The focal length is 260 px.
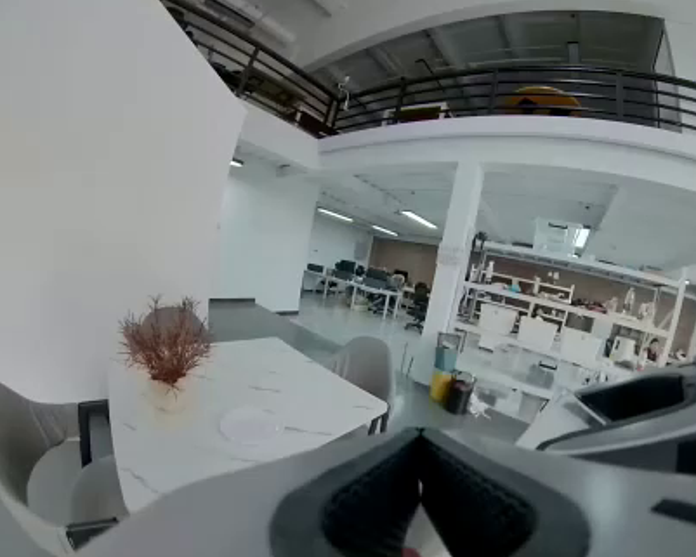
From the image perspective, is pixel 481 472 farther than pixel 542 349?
No

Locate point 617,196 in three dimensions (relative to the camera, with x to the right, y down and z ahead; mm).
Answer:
(2532, -883, 1664)

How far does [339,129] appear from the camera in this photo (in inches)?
154.64

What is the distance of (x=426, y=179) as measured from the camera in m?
3.398

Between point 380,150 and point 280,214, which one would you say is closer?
point 380,150

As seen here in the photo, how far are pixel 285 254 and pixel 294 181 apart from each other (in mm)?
1343

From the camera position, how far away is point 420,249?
4.828m

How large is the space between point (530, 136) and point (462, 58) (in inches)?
158.22

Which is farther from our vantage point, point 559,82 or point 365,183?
point 365,183

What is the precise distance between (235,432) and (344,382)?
420 millimetres

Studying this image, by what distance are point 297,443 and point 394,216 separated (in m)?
4.634

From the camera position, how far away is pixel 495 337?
6.713 feet

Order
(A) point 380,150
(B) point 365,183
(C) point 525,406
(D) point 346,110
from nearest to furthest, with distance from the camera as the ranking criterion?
1. (C) point 525,406
2. (A) point 380,150
3. (D) point 346,110
4. (B) point 365,183

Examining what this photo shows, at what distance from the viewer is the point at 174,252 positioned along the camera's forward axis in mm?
1522

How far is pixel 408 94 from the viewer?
312.9 cm

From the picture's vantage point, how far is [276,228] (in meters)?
4.794

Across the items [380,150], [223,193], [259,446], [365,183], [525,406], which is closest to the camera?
[259,446]

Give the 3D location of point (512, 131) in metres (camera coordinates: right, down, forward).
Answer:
(1.391, -1.373, 1.885)

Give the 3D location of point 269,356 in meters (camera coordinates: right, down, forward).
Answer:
(-0.308, 0.296, 1.005)

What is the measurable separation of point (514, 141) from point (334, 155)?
7.737 feet

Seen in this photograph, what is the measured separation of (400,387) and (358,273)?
2.996m

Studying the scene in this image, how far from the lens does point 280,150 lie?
334.2 centimetres

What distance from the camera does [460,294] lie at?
2.336 metres
